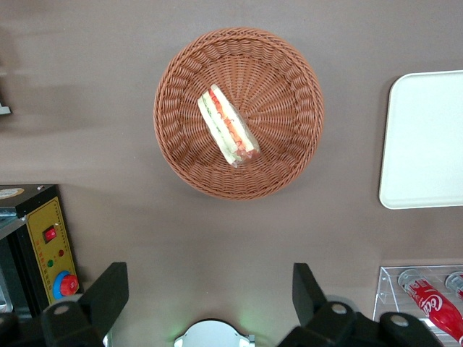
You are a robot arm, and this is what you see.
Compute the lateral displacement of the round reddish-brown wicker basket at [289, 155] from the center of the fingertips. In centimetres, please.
I'd say 12.0 centimetres to the right.

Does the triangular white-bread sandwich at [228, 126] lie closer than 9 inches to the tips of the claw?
no

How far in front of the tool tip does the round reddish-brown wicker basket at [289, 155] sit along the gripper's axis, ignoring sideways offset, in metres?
0.374 metres more.

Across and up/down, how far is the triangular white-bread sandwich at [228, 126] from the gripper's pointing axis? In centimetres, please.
You'd move 0.7 centimetres to the right and 8.4 centimetres up.

